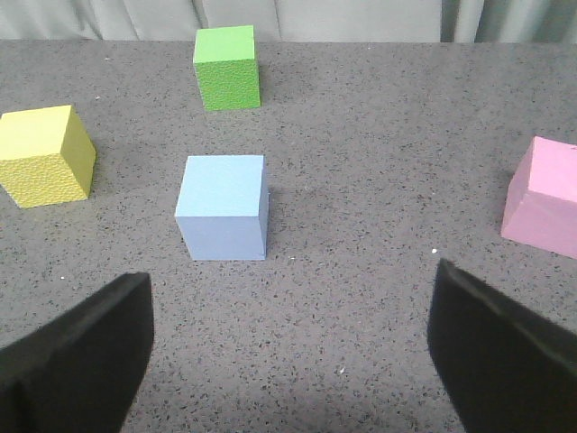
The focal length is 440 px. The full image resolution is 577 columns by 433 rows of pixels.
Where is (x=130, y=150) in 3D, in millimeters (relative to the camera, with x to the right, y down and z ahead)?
(-160, -46, 447)

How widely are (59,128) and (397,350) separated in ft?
1.063

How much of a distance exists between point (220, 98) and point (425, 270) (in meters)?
0.270

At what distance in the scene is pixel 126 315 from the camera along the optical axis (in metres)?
0.092

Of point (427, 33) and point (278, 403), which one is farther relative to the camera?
point (427, 33)

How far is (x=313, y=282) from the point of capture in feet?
1.122

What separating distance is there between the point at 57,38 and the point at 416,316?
0.563 metres

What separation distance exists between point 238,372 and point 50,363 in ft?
0.827

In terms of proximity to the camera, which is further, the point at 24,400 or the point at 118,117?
the point at 118,117

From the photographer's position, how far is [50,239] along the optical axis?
1.246 ft

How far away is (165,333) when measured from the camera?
12.64 inches

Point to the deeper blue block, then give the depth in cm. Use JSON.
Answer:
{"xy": [223, 206], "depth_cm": 31.6}

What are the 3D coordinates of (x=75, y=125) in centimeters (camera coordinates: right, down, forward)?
(-19.2, -6.3, 40.0)

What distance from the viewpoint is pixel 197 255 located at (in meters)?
0.353

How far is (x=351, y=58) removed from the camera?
1.745 feet

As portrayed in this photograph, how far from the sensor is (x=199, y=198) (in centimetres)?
32.2

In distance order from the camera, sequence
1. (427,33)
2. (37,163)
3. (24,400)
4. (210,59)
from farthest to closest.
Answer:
(427,33), (210,59), (37,163), (24,400)

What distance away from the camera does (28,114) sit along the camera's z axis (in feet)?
1.290
